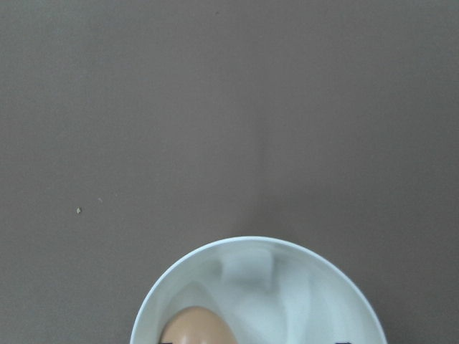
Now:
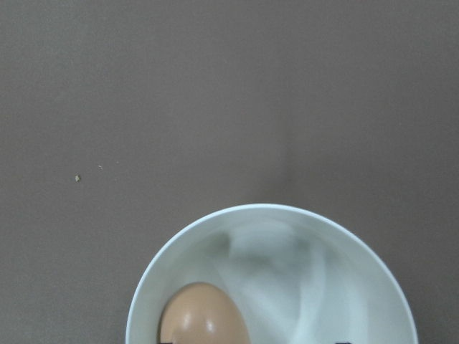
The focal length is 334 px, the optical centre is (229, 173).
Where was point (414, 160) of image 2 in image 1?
[385, 189]
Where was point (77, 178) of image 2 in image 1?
[78, 210]
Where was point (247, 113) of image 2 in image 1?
[234, 148]
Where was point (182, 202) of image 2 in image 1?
[177, 231]
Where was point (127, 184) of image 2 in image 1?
[125, 215]
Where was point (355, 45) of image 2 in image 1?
[329, 85]
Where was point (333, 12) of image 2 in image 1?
[309, 56]
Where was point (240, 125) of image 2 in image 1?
[228, 159]
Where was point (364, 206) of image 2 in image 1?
[342, 230]
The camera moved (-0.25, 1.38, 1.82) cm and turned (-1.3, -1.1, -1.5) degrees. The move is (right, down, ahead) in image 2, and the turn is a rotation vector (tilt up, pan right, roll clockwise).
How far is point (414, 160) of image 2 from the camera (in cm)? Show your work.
In image 1: (385, 189)
Lens distortion: small
Corrected for the turn = (385, 189) rotated by (1.3, 1.1, 1.5) degrees = (392, 186)
Shift in y = 186 - 160 = 26 px
Pixels from centre = 186 - 173 = 13 px
Depth = (focal length * move down - pixels from centre * move ahead) / shift = (334 * 1.38 - 13 * 1.82) / 26 = (460.92 - 23.66) / 26 = 437.26 / 26 = 16.8 cm
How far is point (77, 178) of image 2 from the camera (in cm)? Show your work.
In image 1: (78, 210)
Lens distortion: small
Corrected for the turn = (78, 210) rotated by (1.3, 1.1, 1.5) degrees = (85, 198)
Shift in y = 198 - 178 = 20 px
Pixels from centre = 198 - 173 = 25 px
Depth = (focal length * move down - pixels from centre * move ahead) / shift = (334 * 1.38 - 25 * 1.82) / 20 = (460.92 - 45.5) / 20 = 415.42 / 20 = 20.8 cm
